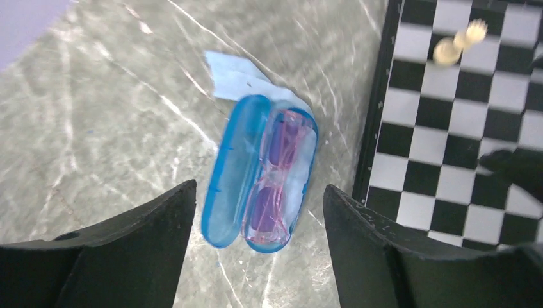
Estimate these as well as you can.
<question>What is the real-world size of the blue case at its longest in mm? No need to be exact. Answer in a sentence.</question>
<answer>From one end to the other, the blue case is roughly 155 millimeters.</answer>
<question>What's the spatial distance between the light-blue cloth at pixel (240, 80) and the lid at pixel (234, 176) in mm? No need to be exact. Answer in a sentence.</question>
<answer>As the crow flies, the light-blue cloth at pixel (240, 80) to the lid at pixel (234, 176) is 111 millimeters.</answer>
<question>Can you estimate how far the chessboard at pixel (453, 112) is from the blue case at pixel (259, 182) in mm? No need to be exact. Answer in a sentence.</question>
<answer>Going straight from the blue case at pixel (259, 182) to the chessboard at pixel (453, 112) covers 223 millimeters.</answer>
